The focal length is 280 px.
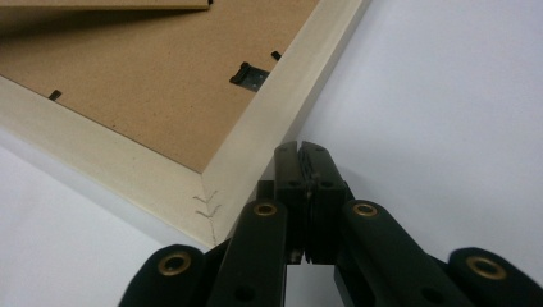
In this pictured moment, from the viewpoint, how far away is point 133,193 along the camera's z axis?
101 millimetres

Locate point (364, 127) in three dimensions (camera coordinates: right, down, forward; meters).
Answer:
(0.048, -0.014, 0.141)

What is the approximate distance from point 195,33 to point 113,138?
0.269 ft

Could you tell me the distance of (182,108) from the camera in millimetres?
135

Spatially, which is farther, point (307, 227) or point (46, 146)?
point (46, 146)

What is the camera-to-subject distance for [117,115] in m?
0.135

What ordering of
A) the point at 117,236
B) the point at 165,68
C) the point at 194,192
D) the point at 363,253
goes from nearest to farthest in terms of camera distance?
the point at 363,253, the point at 194,192, the point at 117,236, the point at 165,68

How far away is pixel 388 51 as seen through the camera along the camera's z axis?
0.533 ft

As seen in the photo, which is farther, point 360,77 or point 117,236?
point 360,77

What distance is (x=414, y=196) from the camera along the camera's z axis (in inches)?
4.84

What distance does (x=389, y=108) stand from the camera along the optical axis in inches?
5.70

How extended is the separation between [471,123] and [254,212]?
127 millimetres

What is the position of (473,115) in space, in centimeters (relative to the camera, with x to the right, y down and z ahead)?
(10.2, -1.9, 13.9)

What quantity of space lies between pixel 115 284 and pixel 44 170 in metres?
0.074

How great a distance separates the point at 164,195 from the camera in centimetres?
10.0

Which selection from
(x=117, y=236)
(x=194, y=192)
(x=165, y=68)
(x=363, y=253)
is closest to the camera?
(x=363, y=253)

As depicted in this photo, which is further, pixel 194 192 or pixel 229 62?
pixel 229 62

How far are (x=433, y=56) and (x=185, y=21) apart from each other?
0.151 metres

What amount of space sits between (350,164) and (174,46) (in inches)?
4.73

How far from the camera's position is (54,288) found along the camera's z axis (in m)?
0.116

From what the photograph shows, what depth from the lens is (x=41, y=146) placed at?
0.137m

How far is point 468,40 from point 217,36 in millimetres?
148

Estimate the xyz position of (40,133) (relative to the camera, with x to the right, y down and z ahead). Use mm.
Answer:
(-117, -10, 140)
